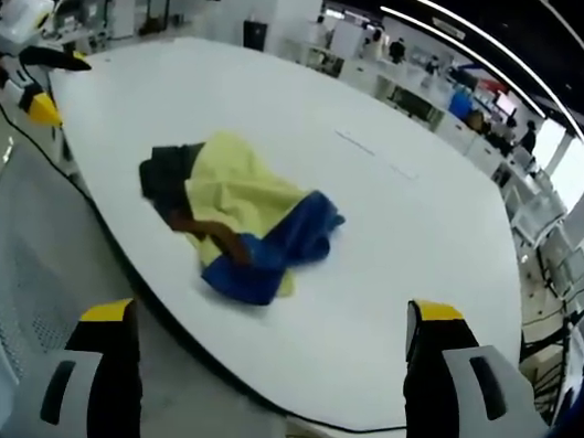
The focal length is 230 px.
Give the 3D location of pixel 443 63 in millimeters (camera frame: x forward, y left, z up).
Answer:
(5360, -5314, 5043)

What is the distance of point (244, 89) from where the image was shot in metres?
0.670

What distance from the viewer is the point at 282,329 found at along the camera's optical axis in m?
0.251

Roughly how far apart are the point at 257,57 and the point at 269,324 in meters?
1.296

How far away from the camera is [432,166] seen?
0.662 meters

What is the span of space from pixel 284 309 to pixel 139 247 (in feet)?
0.665

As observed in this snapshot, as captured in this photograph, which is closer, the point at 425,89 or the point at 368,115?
the point at 368,115

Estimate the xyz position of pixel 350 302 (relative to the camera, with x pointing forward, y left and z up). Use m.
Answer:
(0.294, -0.079, -0.113)

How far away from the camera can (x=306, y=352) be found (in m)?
0.239

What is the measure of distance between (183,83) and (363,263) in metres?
0.757

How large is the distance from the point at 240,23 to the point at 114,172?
122.80 inches

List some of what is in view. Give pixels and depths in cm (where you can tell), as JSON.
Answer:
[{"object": "garment", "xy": [237, 212], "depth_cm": 30.7}, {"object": "chair", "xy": [33, 256]}, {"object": "cable", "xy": [88, 200]}]

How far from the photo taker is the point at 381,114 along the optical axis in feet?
2.794

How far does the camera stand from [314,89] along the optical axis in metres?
0.831

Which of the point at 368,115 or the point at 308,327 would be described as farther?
the point at 368,115

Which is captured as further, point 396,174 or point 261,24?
point 261,24

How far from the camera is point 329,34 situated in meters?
2.125

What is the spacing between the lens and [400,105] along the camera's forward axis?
2743mm
